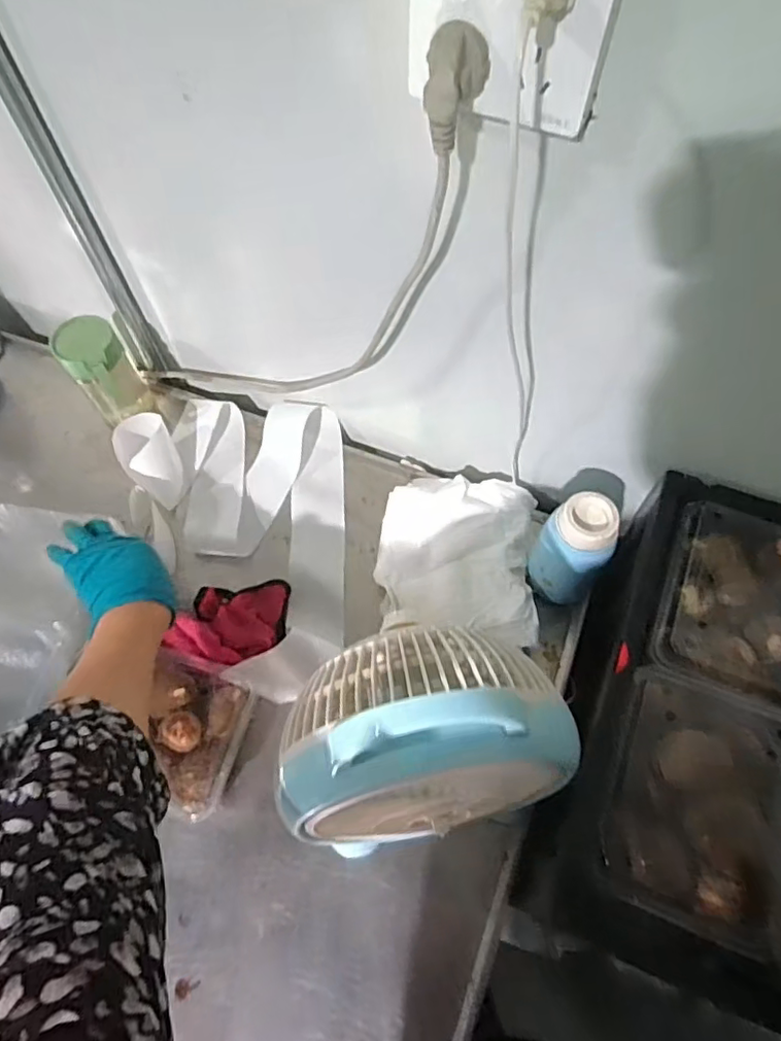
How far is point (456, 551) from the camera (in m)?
0.639
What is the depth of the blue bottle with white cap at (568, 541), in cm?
60.1
